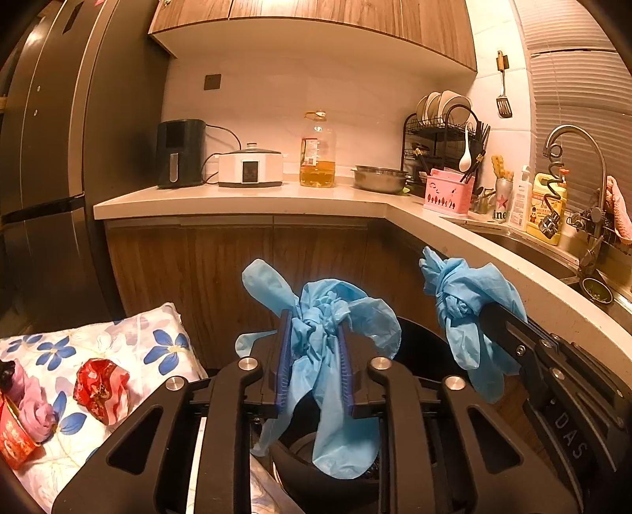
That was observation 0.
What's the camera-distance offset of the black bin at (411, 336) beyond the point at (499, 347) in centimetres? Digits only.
18.9
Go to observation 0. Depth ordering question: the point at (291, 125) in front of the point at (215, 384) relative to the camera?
No
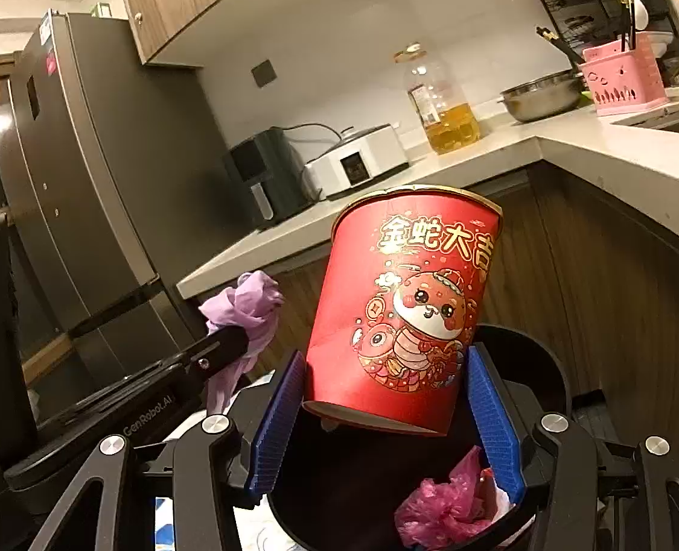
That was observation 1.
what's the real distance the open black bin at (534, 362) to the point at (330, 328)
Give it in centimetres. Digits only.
20.1
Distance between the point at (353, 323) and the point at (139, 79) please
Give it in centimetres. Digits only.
130.3
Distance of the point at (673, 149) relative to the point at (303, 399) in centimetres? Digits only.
34.3
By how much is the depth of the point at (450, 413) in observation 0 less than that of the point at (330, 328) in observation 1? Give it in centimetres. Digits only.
7.1
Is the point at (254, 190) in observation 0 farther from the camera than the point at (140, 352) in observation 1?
No
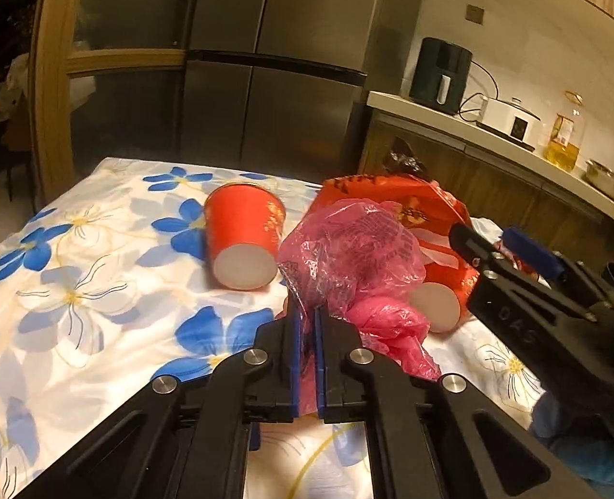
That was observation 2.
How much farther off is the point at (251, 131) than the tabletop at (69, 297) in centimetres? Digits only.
76.3
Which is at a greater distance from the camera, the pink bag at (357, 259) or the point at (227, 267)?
point at (227, 267)
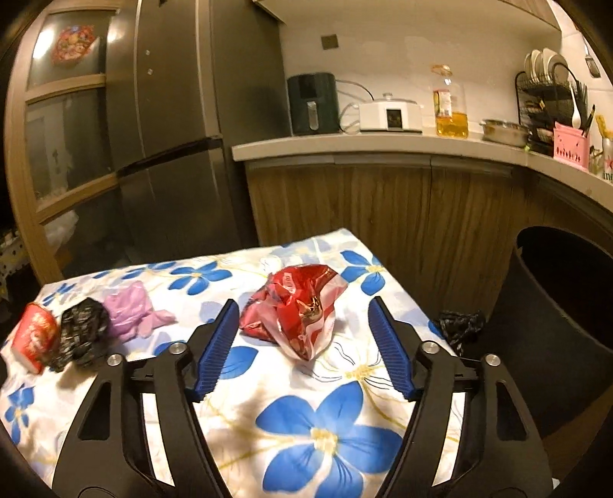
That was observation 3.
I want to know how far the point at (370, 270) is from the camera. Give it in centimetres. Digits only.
29.8
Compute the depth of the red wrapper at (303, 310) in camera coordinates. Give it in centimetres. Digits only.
15.8
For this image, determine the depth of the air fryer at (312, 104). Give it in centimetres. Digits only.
84.6
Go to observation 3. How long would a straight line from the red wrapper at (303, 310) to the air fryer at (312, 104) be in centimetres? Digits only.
93.3
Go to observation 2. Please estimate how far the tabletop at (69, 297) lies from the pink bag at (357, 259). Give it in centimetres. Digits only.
21.3
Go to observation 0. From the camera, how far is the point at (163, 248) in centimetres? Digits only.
67.6
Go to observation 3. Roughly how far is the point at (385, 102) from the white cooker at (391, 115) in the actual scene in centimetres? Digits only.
5.9
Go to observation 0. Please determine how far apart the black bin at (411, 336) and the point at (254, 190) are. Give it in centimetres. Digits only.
67.6
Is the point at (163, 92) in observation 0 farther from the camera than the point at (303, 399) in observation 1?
Yes
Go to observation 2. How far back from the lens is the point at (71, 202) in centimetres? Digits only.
29.1
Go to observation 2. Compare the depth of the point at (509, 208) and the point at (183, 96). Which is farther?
point at (183, 96)
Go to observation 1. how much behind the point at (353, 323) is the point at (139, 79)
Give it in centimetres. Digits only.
87.0
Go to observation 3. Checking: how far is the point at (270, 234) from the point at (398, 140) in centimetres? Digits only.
55.5
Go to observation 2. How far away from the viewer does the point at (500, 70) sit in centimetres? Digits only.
97.0
